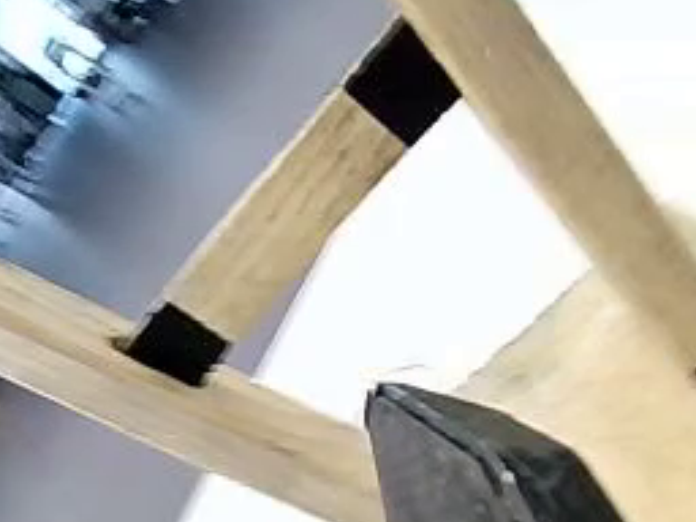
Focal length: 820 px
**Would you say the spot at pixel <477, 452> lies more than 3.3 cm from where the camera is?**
Yes.

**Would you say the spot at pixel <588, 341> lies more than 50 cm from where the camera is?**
No.

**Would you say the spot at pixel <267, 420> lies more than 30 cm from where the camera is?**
No.

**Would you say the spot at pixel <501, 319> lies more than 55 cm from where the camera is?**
No.

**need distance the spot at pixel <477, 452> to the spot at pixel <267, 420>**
15.3 cm.

